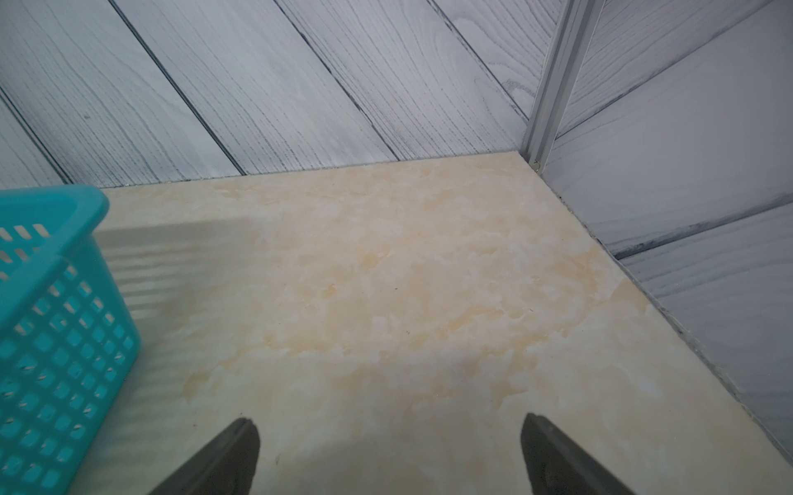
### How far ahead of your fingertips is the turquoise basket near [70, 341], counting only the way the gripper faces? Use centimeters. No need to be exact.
5

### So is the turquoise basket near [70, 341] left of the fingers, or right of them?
left

